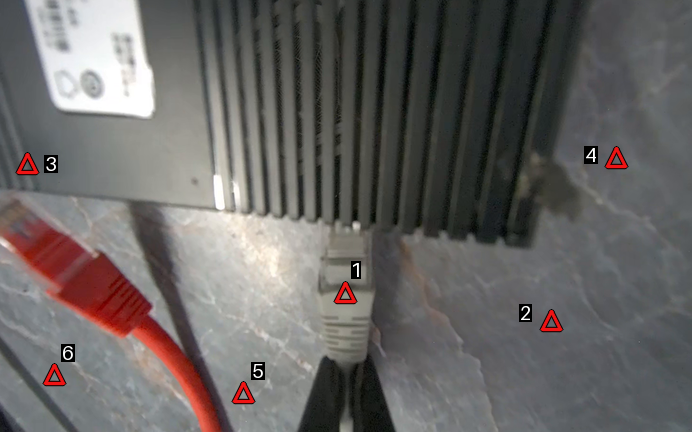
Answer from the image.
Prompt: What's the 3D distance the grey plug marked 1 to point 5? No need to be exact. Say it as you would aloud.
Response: Sixty-eight millimetres.

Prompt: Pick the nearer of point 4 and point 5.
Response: Point 4.

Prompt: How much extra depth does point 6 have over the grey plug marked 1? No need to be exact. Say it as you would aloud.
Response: Fifty-seven millimetres.

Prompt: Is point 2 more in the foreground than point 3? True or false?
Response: False.

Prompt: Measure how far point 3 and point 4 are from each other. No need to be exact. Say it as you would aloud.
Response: One hundred sixteen millimetres.

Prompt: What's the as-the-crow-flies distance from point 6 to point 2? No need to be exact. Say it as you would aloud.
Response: One hundred seventy-seven millimetres.

